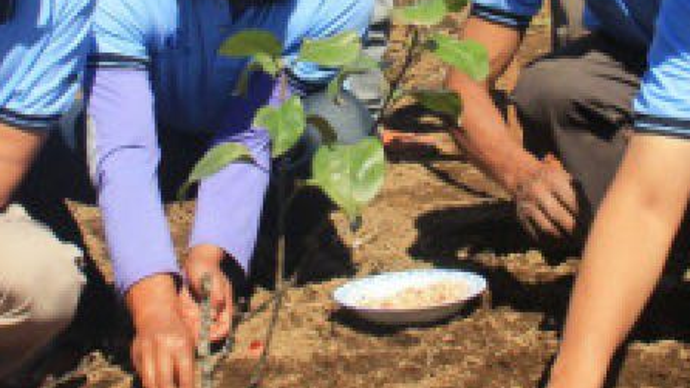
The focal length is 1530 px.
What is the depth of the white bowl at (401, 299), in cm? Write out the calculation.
Edge pixels: (334, 304), (488, 290)
Physical size ≈ 32.5 cm
Size in the image = √((488 − 334)² + (304 − 290)²) = 155 px
Distance from the camera = focal length × physical size ÷ size in the image = 1530 × 32.5 ÷ 155 = 320.8 cm
